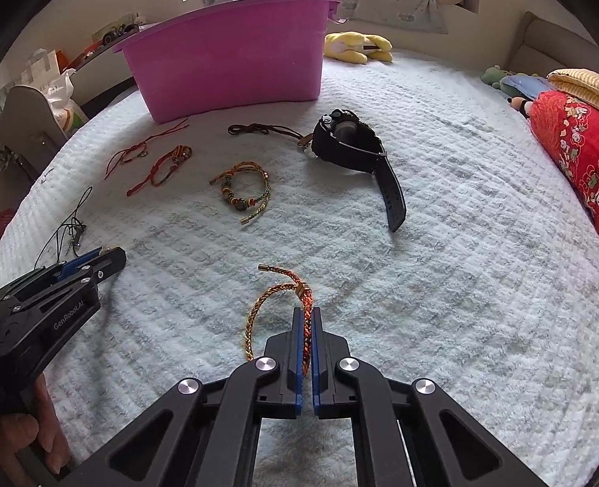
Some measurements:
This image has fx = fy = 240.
What's the depth of the point at (x=178, y=220) in this frame? Give it in inches. Tell me briefly. Its depth is about 7.6 in.
How far is the point at (x=324, y=242) from me, looking through this camera? Give it in inches. Tell me briefly. About 6.8 in from the camera.
the depth at the point at (x=395, y=60)? Give it in inches. Tell me briefly. 25.4 in, roughly.
What's the camera's distance to the point at (x=281, y=236)? Give it in inches. Tell me briefly. I'd say 7.0 in.
delta depth the point at (x=480, y=93) vs the point at (x=437, y=292)? Give it in inches. Tell me briefly. The point at (x=480, y=93) is farther by 14.4 in.
Q: distance between the point at (x=480, y=93) and the point at (x=395, y=60)? Give it in inches. Tell me briefly. 12.6 in or so.
Distance of the point at (x=486, y=336) from the lens? Give it in inches. Tell me briefly. Around 4.8 in.
Estimate, in the real 3D scene, the distance from the point at (x=324, y=242) to the point at (x=281, y=236). Give it in inches. Tell me briefly. It comes to 1.2 in.
